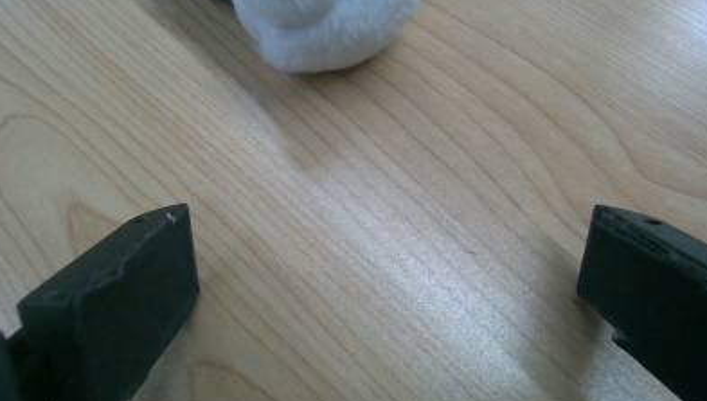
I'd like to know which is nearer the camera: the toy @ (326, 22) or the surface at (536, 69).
toy @ (326, 22)
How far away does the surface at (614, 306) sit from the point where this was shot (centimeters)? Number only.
7.5
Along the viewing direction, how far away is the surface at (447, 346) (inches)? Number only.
3.6
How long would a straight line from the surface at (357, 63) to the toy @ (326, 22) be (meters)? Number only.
0.022
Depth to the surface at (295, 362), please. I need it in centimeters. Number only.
9.1
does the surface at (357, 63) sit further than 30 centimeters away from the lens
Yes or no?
No
